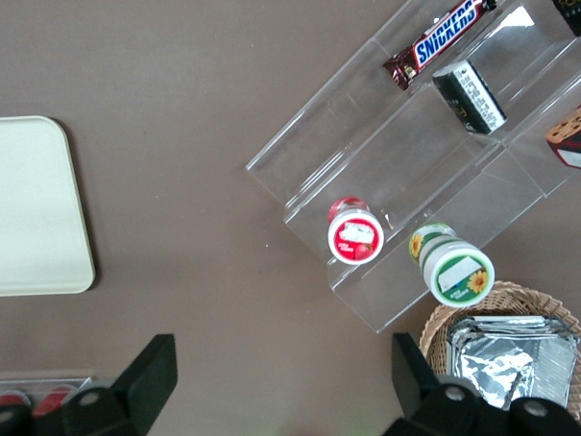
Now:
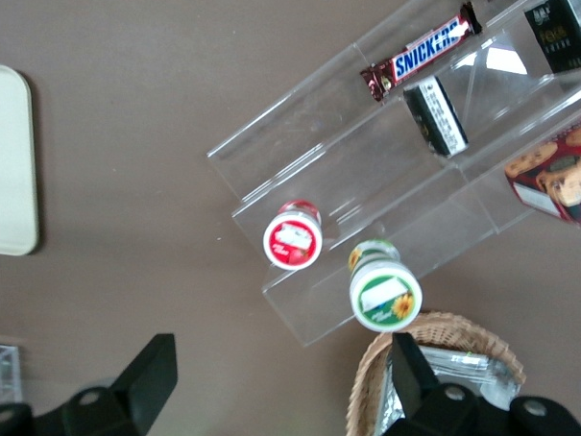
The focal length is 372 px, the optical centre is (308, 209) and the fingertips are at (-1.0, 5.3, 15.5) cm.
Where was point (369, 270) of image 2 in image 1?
[441, 253]
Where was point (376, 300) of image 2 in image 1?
[453, 279]
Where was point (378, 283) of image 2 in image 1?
[453, 264]
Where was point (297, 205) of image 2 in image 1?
[347, 202]
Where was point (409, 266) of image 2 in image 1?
[472, 243]
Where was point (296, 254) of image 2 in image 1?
[361, 249]
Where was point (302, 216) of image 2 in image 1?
[361, 213]
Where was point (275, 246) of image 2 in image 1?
[340, 245]
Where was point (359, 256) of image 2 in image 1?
[422, 241]
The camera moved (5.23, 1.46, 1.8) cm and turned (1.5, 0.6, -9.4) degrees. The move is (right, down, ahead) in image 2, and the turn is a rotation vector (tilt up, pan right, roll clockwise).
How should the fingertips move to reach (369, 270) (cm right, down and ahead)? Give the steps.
Same point in image 1: (441, 253)
Lens distortion: small
With the camera's turn undone = (441, 253) rotated by (-1.5, -0.6, 9.4) degrees = (427, 284)
Disparity in x = 427 - 369 = 58 px
Pixels from centre = 427 - 308 = 119 px
Depth = (focal length * move right - pixels from centre * move ahead) / disparity = (372 * 5.23 - 119 * 1.8) / 58 = (1945.56 - 214.2) / 58 = 1731.36 / 58 = 29.9 cm
Right of the camera = (x - centre x) * depth / focal length = (369 - 308) * 29.9 / 372 = 4.9 cm
Down from the camera = (y - centre y) * depth / focal length = (270 - 209) * 29.9 / 372 = 4.9 cm
Offset = (right, down, depth) - fingertips = (4.9, 4.9, 29.9) - (-1.0, 5.3, 15.5) = (5.9, -0.4, 14.4) cm
Between the fingers? no
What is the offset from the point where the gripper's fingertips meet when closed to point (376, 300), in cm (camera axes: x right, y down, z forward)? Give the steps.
Same point in image 1: (453, 279)
Lens distortion: small
With the camera's turn undone = (453, 279) rotated by (-1.5, -0.6, 9.4) degrees = (435, 311)
Disparity in x = 435 - 376 = 59 px
Pixels from centre = 435 - 308 = 127 px
Depth = (focal length * move right - pixels from centre * move ahead) / disparity = (372 * 5.23 - 127 * 1.8) / 59 = (1945.56 - 228.6) / 59 = 1716.96 / 59 = 29.1 cm
Right of the camera = (x - centre x) * depth / focal length = (376 - 308) * 29.1 / 372 = 5.3 cm
Down from the camera = (y - centre y) * depth / focal length = (300 - 209) * 29.1 / 372 = 7.1 cm
Offset = (right, down, depth) - fingertips = (5.3, 7.1, 29.1) - (-1.0, 5.3, 15.5) = (6.3, 1.8, 13.6) cm
Between the fingers? no
